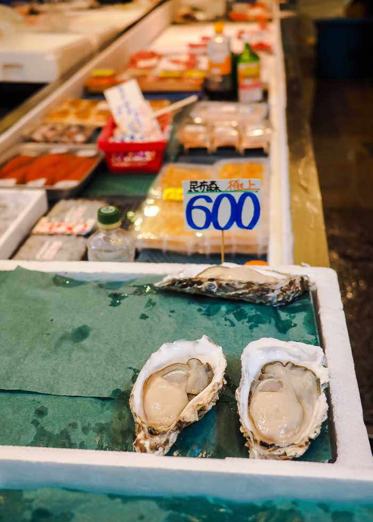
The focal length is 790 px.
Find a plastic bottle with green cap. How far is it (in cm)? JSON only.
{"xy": [111, 238], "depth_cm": 105.4}
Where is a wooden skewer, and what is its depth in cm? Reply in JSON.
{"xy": [176, 105], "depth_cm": 145.4}
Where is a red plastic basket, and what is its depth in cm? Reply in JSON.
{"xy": [130, 153], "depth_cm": 132.6}
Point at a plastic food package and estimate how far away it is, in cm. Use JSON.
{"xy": [226, 127], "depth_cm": 141.6}
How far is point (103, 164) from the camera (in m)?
1.362
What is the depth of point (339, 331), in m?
0.890
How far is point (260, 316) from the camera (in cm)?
91.4
